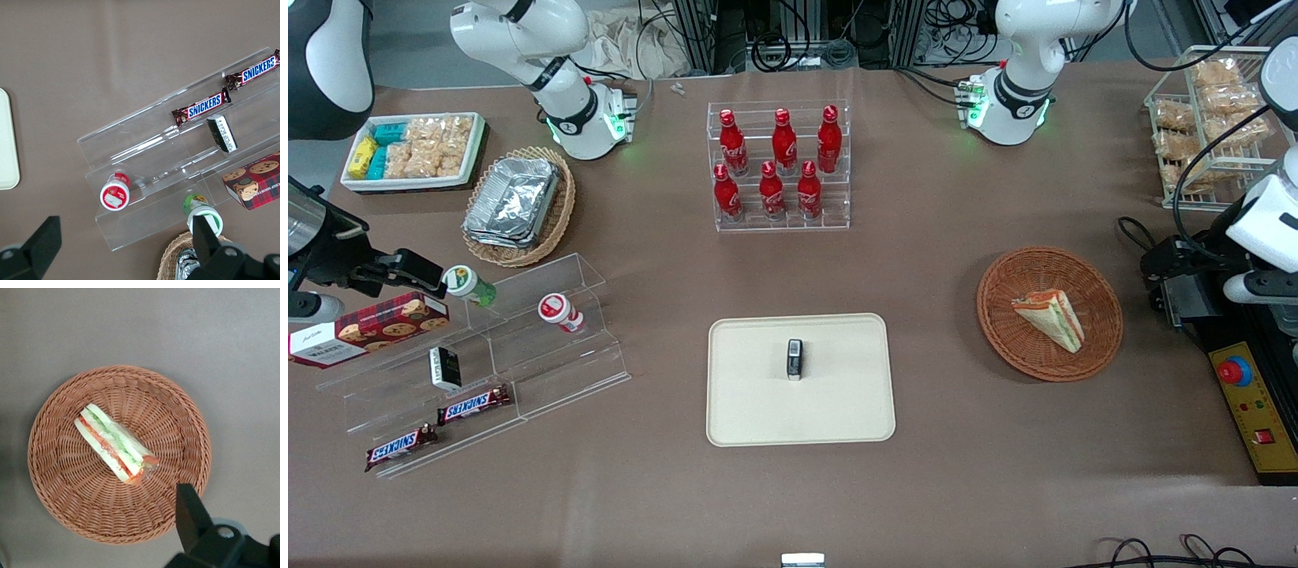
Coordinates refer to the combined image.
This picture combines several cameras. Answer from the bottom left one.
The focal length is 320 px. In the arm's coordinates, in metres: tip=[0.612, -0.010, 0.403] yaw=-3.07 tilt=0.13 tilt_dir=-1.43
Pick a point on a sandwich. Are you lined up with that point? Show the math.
Sandwich: at (116, 444)
Where the gripper would land: (121, 404)
Offset right in the image ≈ -0.007 m
Offset up in the image ≈ -0.052 m
Image right, in the arm's axes = (cos(yaw), sin(yaw)) = (cos(-3.07), sin(-3.07)) = (-0.997, -0.072)
Image up, in the arm's axes = (-sin(yaw), cos(yaw)) = (0.072, -0.997)
Move = offset right × image right + offset up × image up = -0.007 × (-0.997, -0.072) + (-0.052) × (0.072, -0.997) = (0.003, 0.052) m
New position = tip + move = (0.612, -0.010) + (0.003, 0.052) = (0.615, 0.042) m
Length of the move = √(0.003² + 0.052²) = 0.052 m
Lined up (within 0.02 m)? 0.052 ≥ 0.02, so no
